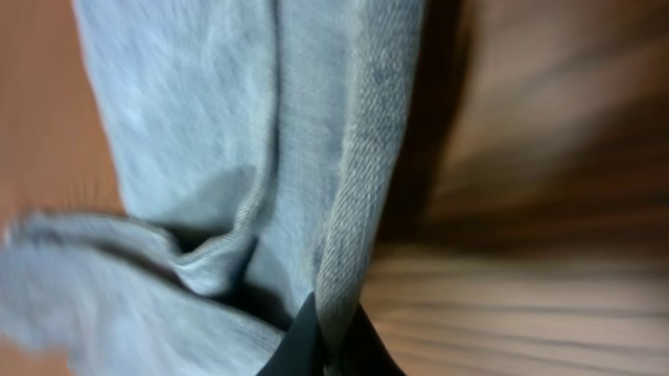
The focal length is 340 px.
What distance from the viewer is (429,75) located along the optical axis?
0.08 metres

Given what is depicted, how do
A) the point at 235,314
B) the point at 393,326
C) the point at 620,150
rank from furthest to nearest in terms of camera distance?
1. the point at 235,314
2. the point at 393,326
3. the point at 620,150

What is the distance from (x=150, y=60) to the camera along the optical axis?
126mm

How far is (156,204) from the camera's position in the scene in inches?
6.12

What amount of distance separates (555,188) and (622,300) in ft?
0.09

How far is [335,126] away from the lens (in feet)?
0.28

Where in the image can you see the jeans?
[345, 209]

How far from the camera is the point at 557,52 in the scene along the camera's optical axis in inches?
2.43

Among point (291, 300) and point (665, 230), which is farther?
point (291, 300)

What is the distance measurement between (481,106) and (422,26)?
0.02 metres

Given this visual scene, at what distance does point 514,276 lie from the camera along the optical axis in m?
0.08

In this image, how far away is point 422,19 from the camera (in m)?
0.07

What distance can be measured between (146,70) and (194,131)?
3.3 centimetres

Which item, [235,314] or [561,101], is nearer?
[561,101]

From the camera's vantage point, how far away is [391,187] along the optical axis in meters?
0.09

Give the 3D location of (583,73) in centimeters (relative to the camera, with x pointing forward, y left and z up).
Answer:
(6.1, -4.6, 2.0)

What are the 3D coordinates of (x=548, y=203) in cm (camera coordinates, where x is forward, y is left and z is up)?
(7.1, -4.6, -0.4)

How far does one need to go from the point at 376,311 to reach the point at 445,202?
49mm
